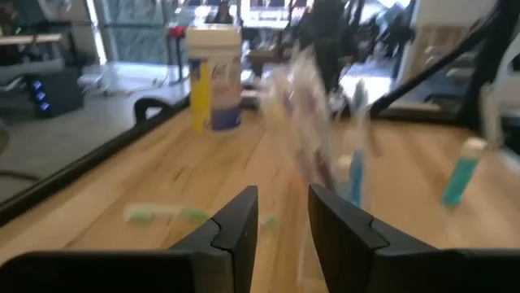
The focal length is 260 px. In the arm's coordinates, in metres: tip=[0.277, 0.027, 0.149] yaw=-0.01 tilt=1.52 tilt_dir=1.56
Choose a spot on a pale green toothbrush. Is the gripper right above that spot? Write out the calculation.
Pale green toothbrush: pixel (141, 214)
Where the gripper would land: below the image
Gap right in the image ≈ -0.162 m
Gap up in the image ≈ 0.185 m
Image right, in the arm's axes = (cos(yaw), sin(yaw)) = (cos(-0.01), sin(-0.01)) = (1.000, -0.010)
Image up, in the arm's axes = (-sin(yaw), cos(yaw)) = (0.010, 1.000)
Move = gap right × image right + gap up × image up = -0.162 × (1.000, -0.010) + 0.185 × (0.010, 1.000) = (-0.160, 0.187) m
Target = tip + move = (0.277, 0.027) + (-0.160, 0.187) = (0.117, 0.214) m
Distance to move = √((-0.160)² + 0.187²) = 0.246 m
Lined up (within 0.02 m)? 0.246 ≥ 0.02, so no
